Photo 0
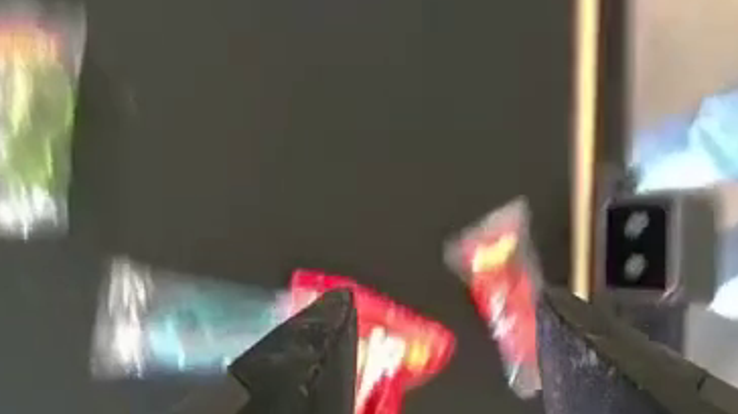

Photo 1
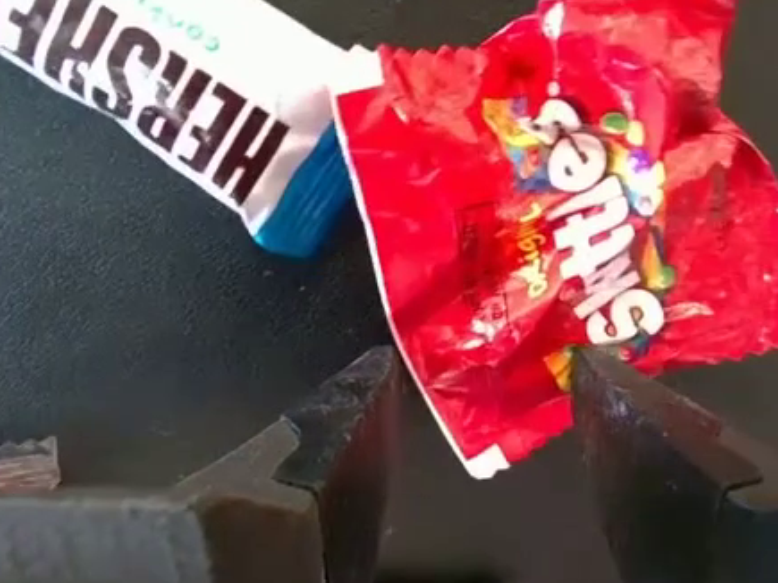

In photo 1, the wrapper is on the right.
